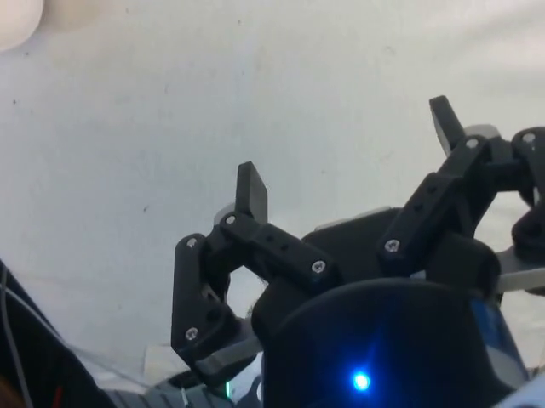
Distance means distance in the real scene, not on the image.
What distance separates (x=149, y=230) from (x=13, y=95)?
0.23 meters

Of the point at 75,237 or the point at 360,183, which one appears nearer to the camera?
the point at 360,183

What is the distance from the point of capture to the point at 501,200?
651 mm

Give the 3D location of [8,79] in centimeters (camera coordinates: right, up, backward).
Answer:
(-27.1, 13.7, -53.3)

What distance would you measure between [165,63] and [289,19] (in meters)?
0.13

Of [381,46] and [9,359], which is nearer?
[381,46]

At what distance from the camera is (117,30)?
1.637 feet

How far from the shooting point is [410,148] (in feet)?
1.95

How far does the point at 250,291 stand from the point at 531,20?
485mm

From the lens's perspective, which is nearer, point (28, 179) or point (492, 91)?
point (492, 91)

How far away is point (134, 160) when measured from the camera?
1.983 ft

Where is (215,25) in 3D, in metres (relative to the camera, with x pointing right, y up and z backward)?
(-0.055, 0.179, -0.496)

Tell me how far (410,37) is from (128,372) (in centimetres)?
72.4

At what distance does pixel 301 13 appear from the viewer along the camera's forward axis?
488 millimetres

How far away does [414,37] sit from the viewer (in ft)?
1.66

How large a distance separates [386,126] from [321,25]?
138mm

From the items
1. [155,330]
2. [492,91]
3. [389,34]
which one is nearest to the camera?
[389,34]

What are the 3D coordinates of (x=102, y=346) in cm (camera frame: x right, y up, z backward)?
(-28.5, -22.2, -86.6)

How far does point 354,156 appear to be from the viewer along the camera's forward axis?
603 millimetres

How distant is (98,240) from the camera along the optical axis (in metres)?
0.69

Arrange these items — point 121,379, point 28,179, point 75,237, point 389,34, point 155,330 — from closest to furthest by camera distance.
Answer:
point 389,34 → point 28,179 → point 75,237 → point 155,330 → point 121,379

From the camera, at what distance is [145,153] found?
59.8 centimetres

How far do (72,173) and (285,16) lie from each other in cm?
31.3
